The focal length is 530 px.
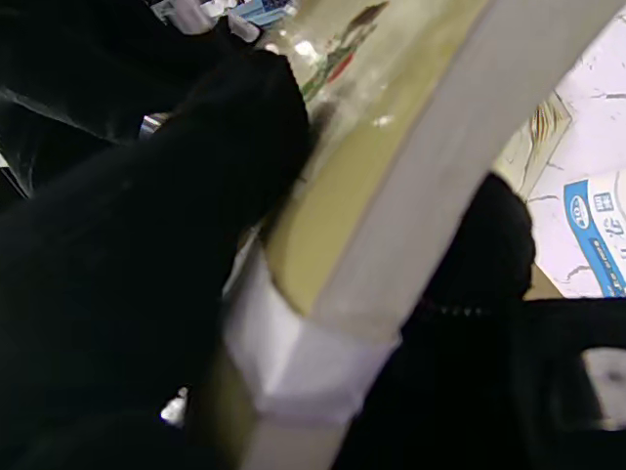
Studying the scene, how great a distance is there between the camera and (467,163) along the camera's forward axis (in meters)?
0.061

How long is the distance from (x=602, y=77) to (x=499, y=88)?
305mm

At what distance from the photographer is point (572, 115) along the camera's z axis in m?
0.360

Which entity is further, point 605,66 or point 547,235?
point 547,235

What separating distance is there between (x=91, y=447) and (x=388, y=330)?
0.111 ft

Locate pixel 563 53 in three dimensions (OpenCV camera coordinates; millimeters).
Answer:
(30, -21, 60)

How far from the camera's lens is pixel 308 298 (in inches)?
2.45

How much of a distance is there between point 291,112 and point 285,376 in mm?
40

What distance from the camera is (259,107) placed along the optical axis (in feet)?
0.260

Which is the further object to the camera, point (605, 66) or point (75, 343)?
point (605, 66)

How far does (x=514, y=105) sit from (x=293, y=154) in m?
0.034

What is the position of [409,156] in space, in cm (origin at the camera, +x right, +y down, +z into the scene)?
(1.1, -0.9, 5.9)

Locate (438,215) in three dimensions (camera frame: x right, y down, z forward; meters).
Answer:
(0.015, -0.002, 0.062)

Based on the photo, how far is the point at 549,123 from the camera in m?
0.396

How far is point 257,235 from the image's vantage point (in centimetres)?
7.9

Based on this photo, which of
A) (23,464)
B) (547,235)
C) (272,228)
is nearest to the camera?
(23,464)

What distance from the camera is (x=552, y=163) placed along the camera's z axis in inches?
16.51

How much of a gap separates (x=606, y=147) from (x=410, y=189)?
1.087 ft

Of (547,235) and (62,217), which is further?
(547,235)

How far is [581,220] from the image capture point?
0.394 metres

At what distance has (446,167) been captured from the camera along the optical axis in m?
0.061

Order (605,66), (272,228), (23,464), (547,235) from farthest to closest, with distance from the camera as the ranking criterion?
(547,235)
(605,66)
(272,228)
(23,464)

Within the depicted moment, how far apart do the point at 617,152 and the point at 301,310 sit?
33.1 cm
